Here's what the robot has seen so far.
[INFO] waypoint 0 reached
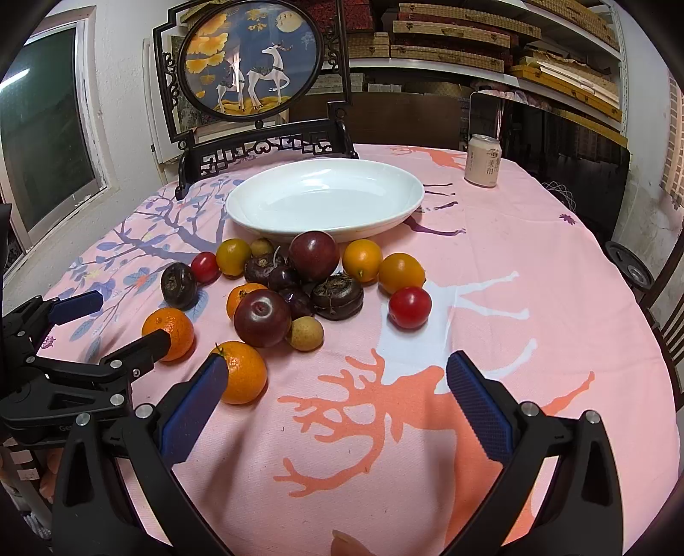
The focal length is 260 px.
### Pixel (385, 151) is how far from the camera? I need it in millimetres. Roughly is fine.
574

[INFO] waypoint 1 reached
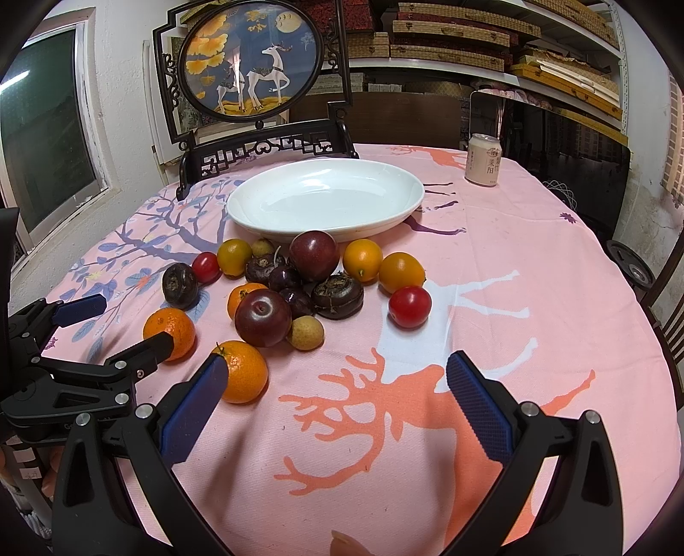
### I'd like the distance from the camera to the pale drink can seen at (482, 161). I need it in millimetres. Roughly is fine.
379

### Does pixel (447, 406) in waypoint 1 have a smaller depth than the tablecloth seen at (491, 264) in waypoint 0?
yes

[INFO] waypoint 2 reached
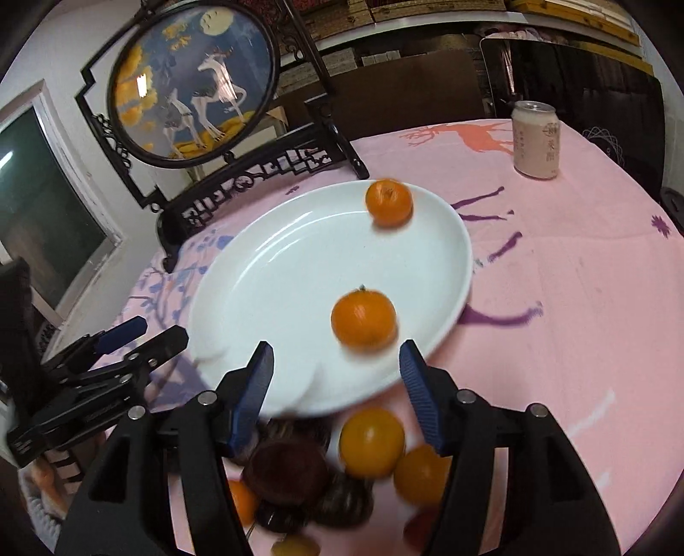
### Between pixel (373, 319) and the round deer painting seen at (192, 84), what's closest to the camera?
pixel (373, 319)

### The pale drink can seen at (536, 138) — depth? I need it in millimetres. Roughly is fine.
201

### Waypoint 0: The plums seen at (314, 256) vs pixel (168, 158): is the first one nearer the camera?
yes

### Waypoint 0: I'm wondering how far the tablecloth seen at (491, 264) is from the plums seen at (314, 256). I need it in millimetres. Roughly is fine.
180

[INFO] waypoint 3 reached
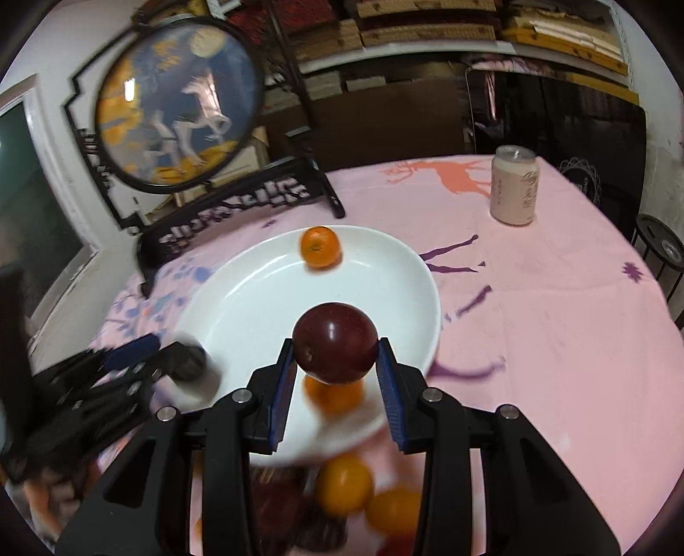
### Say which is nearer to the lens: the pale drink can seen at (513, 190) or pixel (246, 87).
pale drink can seen at (513, 190)

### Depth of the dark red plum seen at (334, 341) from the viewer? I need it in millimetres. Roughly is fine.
109

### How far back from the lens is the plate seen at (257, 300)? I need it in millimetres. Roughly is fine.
285

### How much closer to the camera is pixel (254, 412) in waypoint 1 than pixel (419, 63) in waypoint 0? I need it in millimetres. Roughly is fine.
691

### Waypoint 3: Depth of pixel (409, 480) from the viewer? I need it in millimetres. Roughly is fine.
129

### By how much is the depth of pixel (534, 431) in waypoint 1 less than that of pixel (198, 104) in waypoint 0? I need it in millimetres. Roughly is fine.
348

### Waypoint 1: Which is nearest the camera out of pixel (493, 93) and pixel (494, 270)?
pixel (494, 270)

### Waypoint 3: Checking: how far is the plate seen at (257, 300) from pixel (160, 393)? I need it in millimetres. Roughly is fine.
162

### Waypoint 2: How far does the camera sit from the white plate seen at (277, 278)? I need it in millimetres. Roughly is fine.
264

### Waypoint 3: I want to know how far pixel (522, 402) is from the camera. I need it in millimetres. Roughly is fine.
139

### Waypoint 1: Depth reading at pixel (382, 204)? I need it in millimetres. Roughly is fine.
338

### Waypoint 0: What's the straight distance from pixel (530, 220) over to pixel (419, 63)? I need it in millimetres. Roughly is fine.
1028

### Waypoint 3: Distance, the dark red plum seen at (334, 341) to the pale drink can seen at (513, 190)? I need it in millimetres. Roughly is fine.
280

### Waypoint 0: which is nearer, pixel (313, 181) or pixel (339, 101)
pixel (313, 181)

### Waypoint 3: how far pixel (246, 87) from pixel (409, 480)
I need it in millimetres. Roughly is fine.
492

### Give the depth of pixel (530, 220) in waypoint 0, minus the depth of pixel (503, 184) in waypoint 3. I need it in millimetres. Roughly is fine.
50

